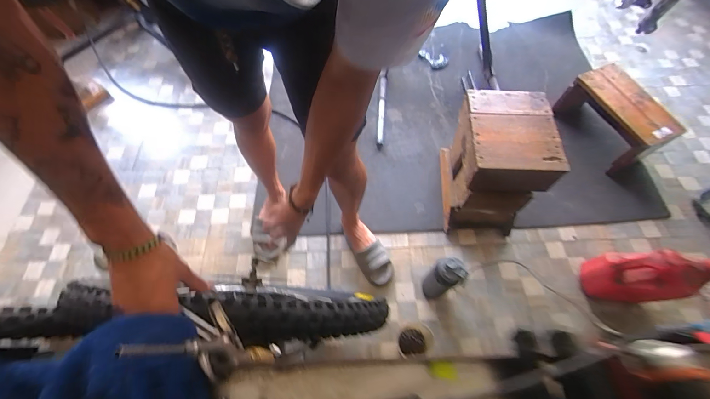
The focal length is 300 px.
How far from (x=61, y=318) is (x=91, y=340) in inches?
14.66

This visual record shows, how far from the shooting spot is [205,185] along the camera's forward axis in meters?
1.363

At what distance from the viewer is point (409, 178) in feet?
4.449

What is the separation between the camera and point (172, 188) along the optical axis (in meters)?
1.362

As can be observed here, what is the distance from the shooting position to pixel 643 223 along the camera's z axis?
1151mm

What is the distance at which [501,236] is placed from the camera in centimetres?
119.3

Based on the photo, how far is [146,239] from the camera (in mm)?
366

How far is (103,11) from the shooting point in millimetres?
1805

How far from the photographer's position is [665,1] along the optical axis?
981mm

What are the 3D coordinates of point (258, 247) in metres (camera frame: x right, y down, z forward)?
(-0.367, 0.182, 1.157)

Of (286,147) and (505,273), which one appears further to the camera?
(286,147)

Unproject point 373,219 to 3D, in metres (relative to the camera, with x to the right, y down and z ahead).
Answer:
(0.078, 0.086, 1.274)

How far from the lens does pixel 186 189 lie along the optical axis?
136.0 centimetres

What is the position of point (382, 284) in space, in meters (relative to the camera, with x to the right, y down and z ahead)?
(0.101, 0.313, 1.120)

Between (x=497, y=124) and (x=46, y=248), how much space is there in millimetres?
1760

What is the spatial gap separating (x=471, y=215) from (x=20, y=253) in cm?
176.9

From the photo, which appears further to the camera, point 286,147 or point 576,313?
point 286,147

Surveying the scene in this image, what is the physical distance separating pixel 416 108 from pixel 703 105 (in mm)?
1269

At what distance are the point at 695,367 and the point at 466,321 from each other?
0.974 m

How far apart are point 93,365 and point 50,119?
22.3 centimetres
